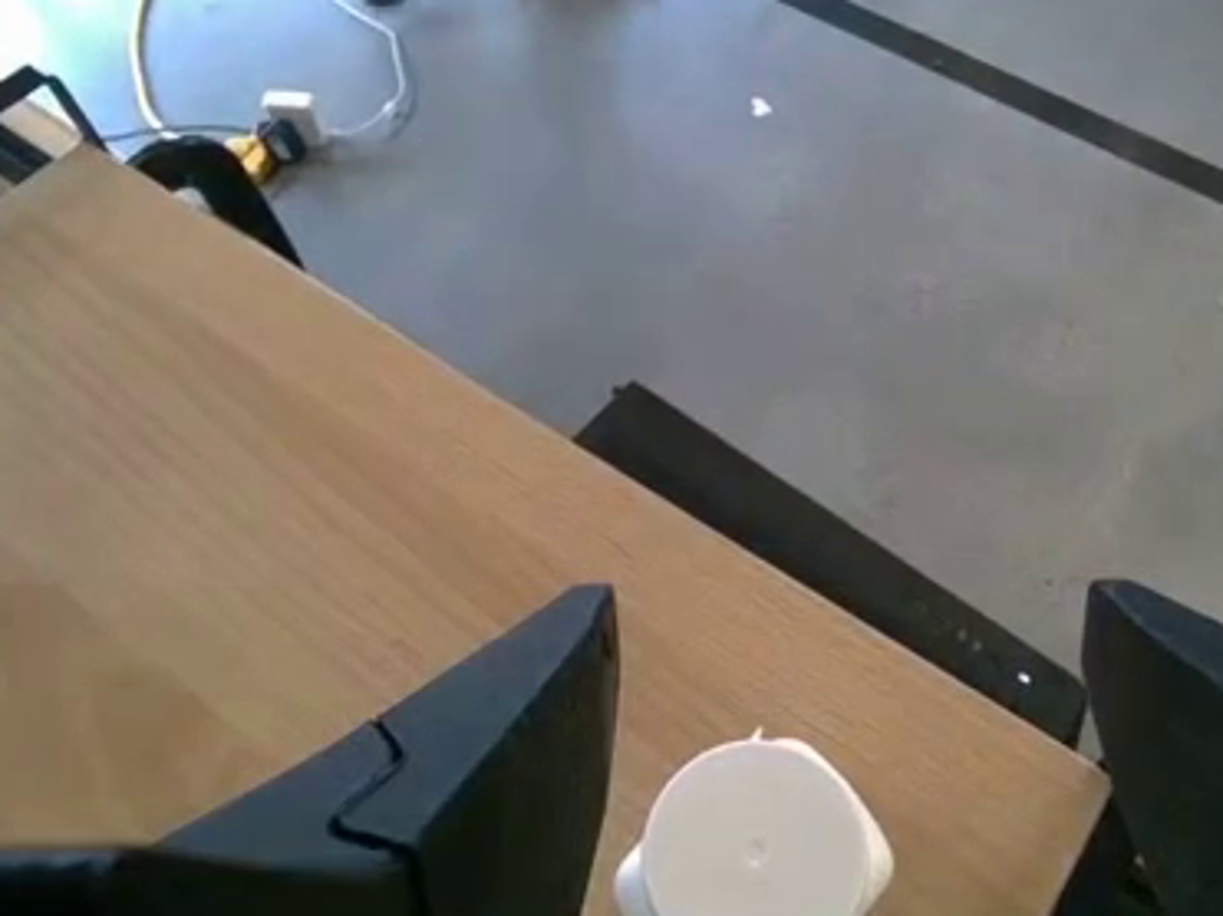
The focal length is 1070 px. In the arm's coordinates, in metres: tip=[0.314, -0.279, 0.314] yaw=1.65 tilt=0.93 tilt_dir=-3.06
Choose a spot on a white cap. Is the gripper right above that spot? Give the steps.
White cap: pixel (756, 838)
Where the gripper would land: (833, 829)
Error right in the image ≈ -0.013 m
Error up in the image ≈ -0.002 m
Image right, in the arm's axes = (cos(yaw), sin(yaw)) = (cos(1.65), sin(1.65)) = (-0.079, 0.997)
Image up, in the arm's axes = (-sin(yaw), cos(yaw)) = (-0.997, -0.079)
Move = error right × image right + error up × image up = -0.013 × (-0.079, 0.997) + (-0.002) × (-0.997, -0.079) = (0.003, -0.013) m
Target = tip + move = (0.314, -0.279) + (0.003, -0.013) = (0.317, -0.292) m
Distance to move = √(0.003² + (-0.013)²) = 0.013 m
Lined up (within 0.02 m)? 0.013 < 0.02, so yes
